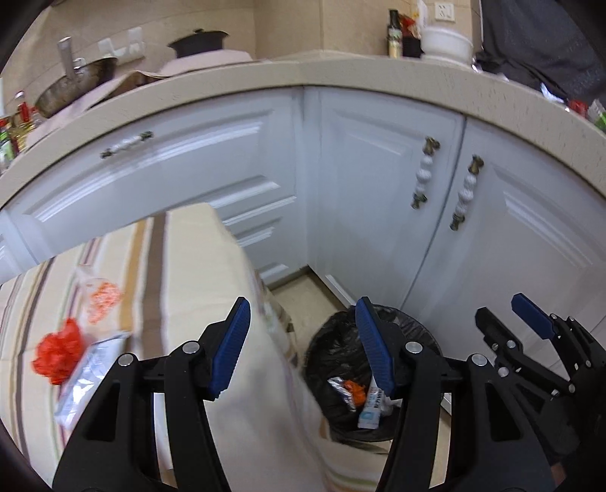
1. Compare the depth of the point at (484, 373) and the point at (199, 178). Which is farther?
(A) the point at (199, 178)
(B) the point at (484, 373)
(A) the point at (199, 178)
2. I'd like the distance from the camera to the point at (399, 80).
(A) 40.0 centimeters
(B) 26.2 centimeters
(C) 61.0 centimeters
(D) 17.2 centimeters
(B) 26.2 centimeters
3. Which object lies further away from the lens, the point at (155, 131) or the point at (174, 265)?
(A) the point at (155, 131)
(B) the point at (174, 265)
(A) the point at (155, 131)
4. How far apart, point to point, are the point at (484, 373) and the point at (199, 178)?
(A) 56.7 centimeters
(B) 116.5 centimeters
(A) 56.7 centimeters
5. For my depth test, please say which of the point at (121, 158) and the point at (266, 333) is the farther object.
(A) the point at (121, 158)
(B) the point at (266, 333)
(A) the point at (121, 158)
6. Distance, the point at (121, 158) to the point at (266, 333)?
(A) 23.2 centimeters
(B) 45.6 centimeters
(B) 45.6 centimeters
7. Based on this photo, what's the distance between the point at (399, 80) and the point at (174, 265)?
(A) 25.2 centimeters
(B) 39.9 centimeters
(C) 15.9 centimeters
(B) 39.9 centimeters
